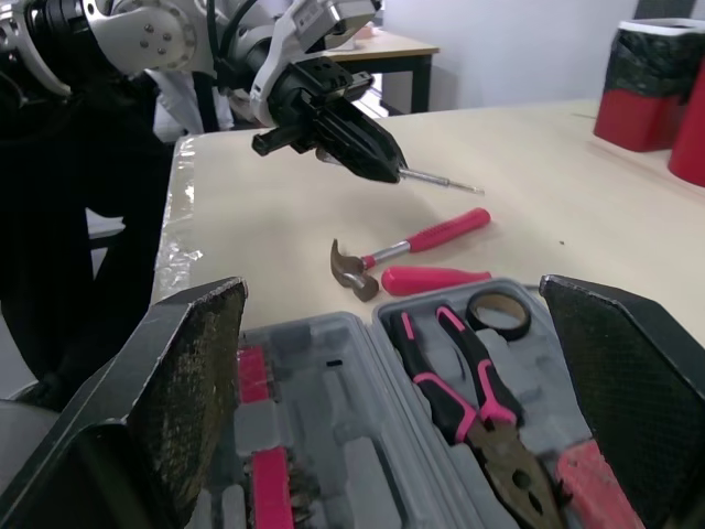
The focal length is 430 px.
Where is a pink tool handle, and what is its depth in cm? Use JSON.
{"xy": [400, 280], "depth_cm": 33.3}
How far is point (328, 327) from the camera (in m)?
0.293
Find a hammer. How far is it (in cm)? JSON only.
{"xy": [348, 269], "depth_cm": 35.9}
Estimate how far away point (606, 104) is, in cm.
60.4
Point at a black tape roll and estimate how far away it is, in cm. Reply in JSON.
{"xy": [492, 300], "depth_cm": 30.9}
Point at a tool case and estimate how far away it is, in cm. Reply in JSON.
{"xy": [346, 412], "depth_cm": 24.5}
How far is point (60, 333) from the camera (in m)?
0.834
